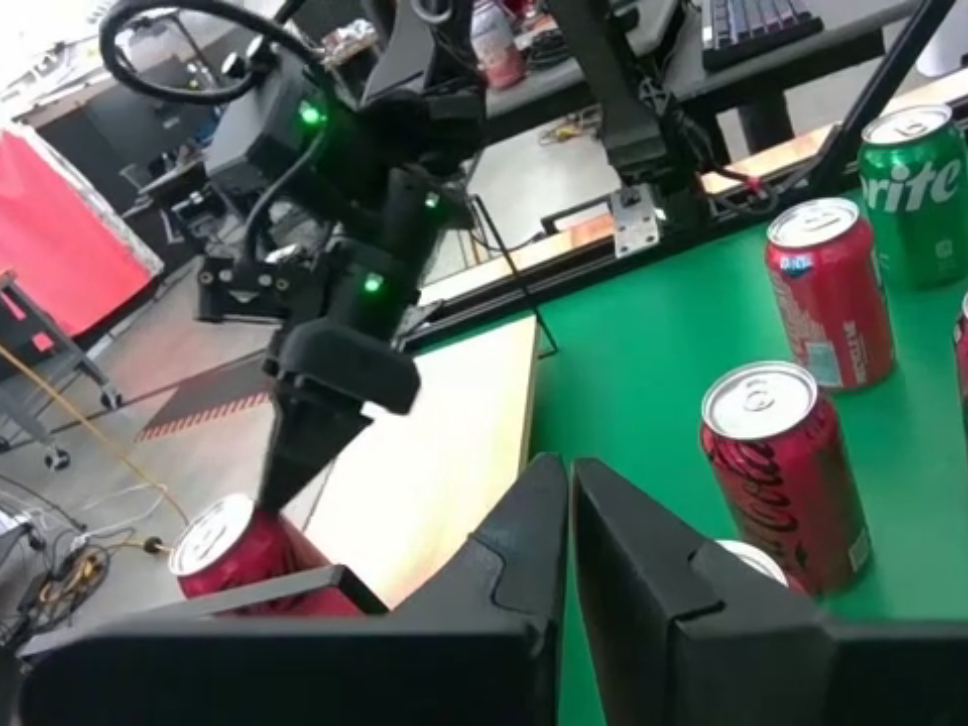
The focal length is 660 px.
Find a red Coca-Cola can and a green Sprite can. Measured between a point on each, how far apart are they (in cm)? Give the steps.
Red Coca-Cola can: at (240, 547), depth ≈ 34.1 cm
Green Sprite can: at (916, 190), depth ≈ 45.2 cm
Difference across the image ≈ 47.8 cm
Depth difference = 45.2 − 34.1 = 11.1 cm
Straight-line distance = √(difference across the image² + depth difference²) = √(47.8² + 11.1²) = 49.1 cm
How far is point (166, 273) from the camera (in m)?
5.488
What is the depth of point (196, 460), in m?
2.956
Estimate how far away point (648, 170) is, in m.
0.673
